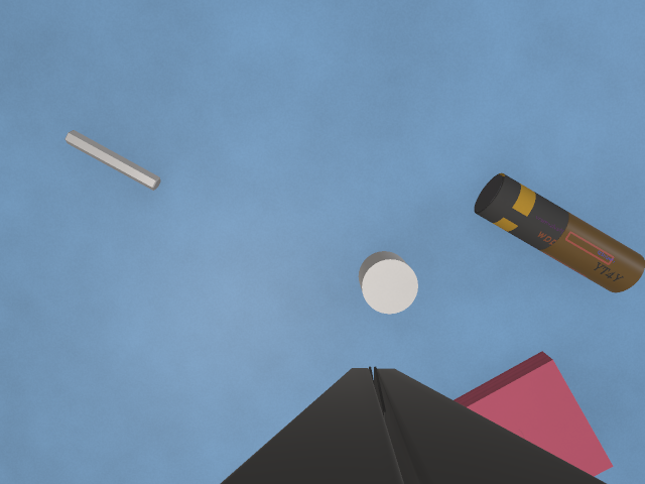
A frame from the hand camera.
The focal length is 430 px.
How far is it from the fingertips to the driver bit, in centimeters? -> roughly 13.1 cm
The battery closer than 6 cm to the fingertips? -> nope
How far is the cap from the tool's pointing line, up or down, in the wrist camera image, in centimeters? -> That's 1.4 cm up, gripper frame.
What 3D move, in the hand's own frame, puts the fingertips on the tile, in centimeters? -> Estimate: 7.7 cm to the right, 4.5 cm down and 6.2 cm forward.
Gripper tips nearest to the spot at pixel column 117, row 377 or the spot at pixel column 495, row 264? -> The spot at pixel column 495, row 264 is nearest.
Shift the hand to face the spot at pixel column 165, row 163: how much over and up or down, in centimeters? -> 8.0 cm to the left and 5.9 cm up to line up with the spot at pixel column 165, row 163.
